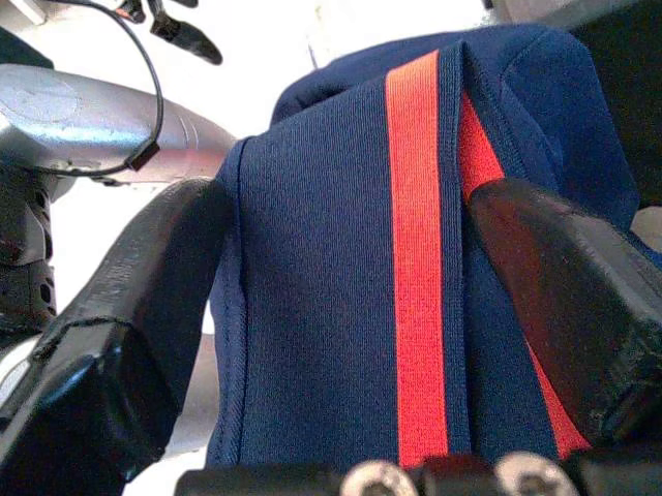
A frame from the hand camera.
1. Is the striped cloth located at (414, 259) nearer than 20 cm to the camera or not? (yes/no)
Yes.
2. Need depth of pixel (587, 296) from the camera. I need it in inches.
2.5 in, roughly.
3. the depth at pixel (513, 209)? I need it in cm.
Around 8.4 cm.
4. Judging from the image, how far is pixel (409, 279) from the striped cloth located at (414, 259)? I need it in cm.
Just about 0.5 cm.
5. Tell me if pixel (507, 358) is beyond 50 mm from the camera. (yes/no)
Yes.
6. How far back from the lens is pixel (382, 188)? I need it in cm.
It's roughly 10.3 cm from the lens.
